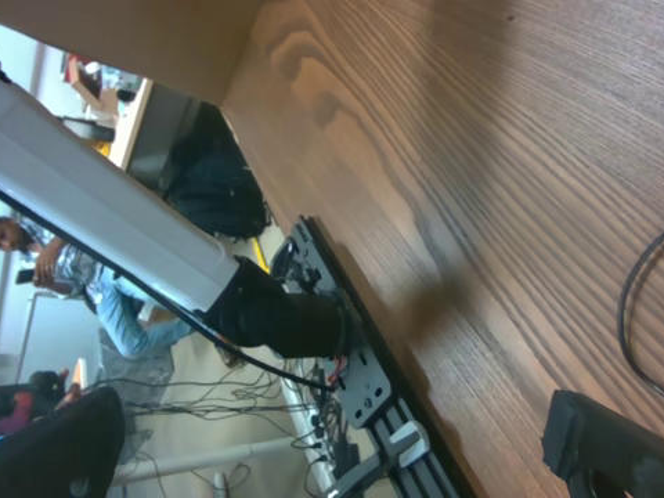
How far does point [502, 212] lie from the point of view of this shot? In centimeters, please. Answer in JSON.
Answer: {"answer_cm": 34.3}
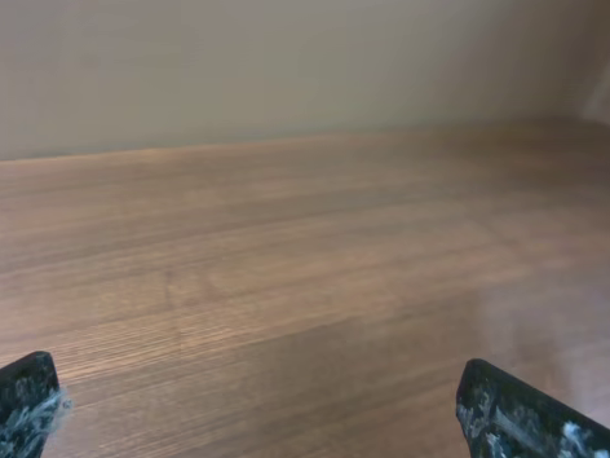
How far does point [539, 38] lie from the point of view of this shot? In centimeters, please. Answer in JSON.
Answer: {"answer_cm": 80.4}
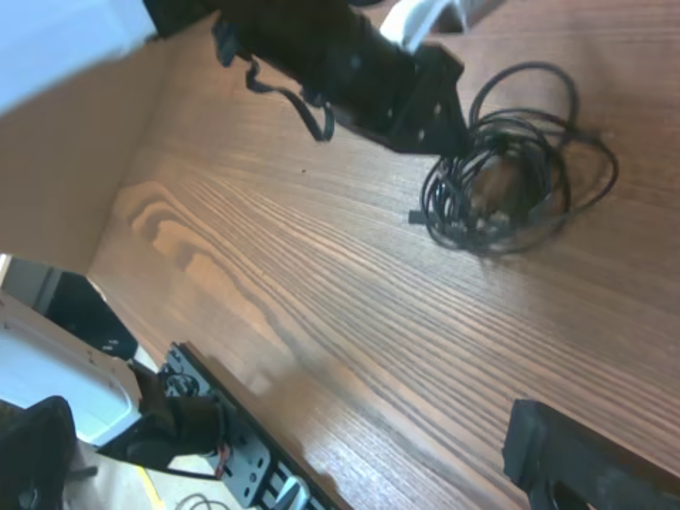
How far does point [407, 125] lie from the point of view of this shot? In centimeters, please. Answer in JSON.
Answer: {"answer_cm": 30.4}
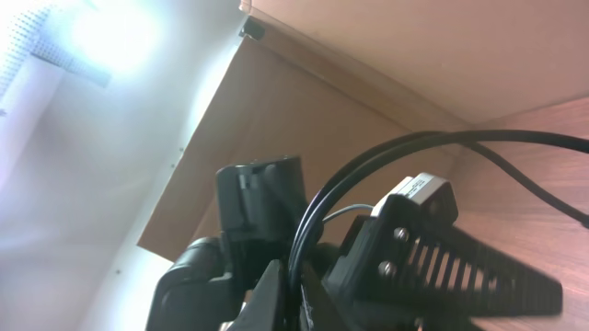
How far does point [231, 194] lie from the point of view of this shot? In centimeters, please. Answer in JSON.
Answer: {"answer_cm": 23.4}
